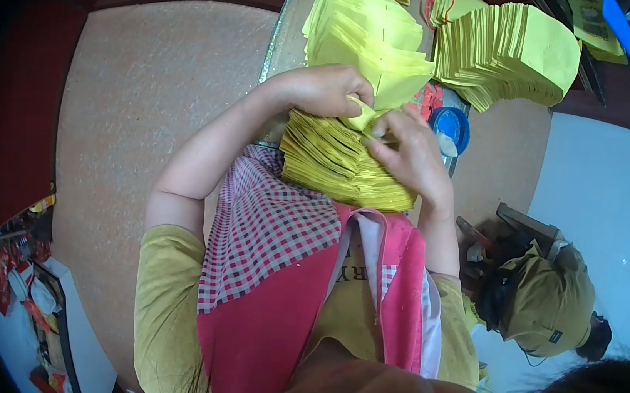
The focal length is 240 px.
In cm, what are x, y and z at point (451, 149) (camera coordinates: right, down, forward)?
(29.8, -10.5, 44.7)

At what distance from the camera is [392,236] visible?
0.271 meters

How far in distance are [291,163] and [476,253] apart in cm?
133.4

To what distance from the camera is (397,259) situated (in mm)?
249

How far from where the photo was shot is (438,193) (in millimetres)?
268

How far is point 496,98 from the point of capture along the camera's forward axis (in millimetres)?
379

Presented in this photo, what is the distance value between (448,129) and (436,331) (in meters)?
0.448

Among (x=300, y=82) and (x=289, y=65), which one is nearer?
(x=300, y=82)

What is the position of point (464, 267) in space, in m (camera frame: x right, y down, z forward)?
(0.918, 0.440, 1.195)

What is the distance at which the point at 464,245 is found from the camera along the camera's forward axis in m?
1.183

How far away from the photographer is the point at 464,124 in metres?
0.447

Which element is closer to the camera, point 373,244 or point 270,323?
point 270,323

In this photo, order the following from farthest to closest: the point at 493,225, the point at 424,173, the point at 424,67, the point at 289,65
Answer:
the point at 493,225 > the point at 289,65 > the point at 424,67 > the point at 424,173

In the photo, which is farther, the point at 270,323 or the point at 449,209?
the point at 449,209

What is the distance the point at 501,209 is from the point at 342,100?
1501 mm

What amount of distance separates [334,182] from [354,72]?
147mm

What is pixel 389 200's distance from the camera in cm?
34.7

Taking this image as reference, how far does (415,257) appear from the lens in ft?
0.774

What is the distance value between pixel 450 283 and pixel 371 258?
170 millimetres

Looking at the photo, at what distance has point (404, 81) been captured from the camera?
0.297 m

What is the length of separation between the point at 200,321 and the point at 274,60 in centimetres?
39.7

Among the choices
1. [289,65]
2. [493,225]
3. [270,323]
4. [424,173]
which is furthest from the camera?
[493,225]

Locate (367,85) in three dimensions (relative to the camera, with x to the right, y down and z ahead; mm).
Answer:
(64, -138, 264)
